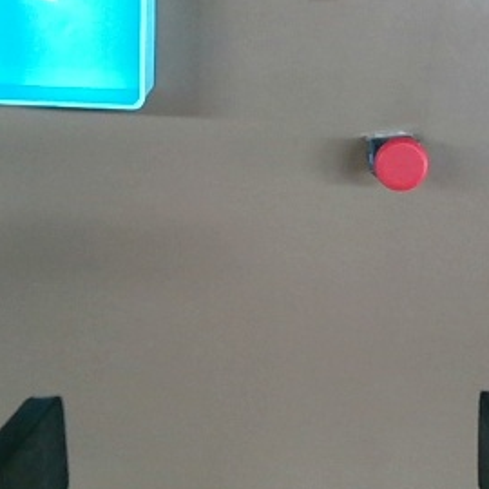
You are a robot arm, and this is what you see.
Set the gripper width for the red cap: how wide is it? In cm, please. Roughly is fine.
Around 4 centimetres, I'd say.
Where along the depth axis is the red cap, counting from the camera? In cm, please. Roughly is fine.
About 50 centimetres from the camera.
